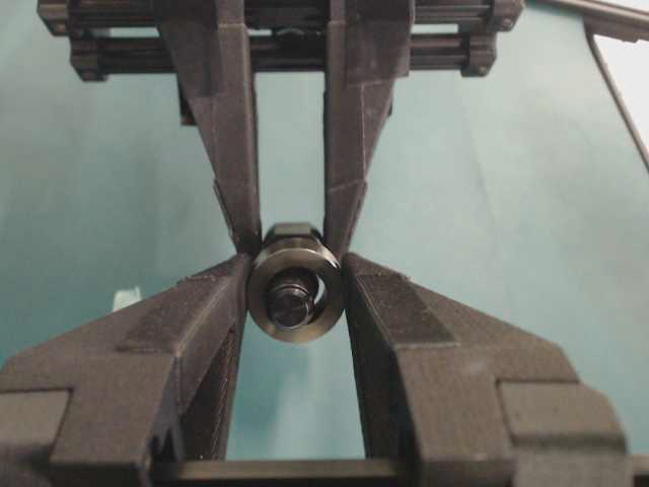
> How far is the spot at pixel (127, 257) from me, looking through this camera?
The distance between the camera and the spot at pixel (127, 257) comes out to 29.4 cm.
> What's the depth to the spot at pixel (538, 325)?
The depth of the spot at pixel (538, 325) is 32.7 cm.
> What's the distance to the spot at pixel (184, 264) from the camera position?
The spot at pixel (184, 264) lies at roughly 29.9 cm from the camera.
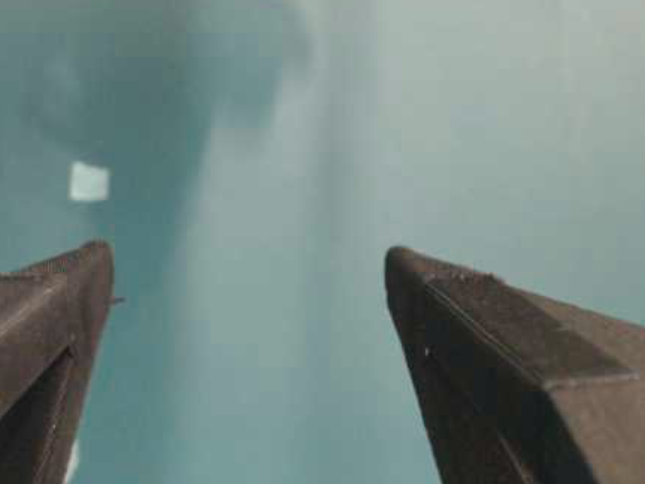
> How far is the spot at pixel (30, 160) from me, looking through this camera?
The distance between the camera and the spot at pixel (30, 160) comes out to 32.1 cm.
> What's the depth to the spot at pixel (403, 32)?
The depth of the spot at pixel (403, 32) is 38.5 cm.
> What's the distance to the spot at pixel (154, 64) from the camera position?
The spot at pixel (154, 64) lies at roughly 34.9 cm from the camera.
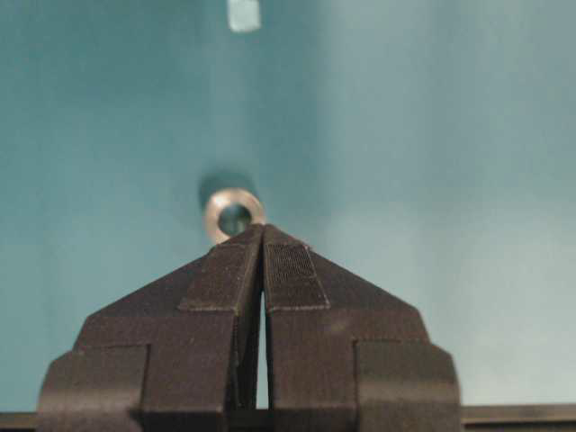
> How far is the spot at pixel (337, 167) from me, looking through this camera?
The distance between the camera and the spot at pixel (337, 167) comes out to 25.4 cm.
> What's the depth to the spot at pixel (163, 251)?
The depth of the spot at pixel (163, 251) is 25.9 cm.
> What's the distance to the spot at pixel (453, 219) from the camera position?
The spot at pixel (453, 219) lies at roughly 25.9 cm from the camera.
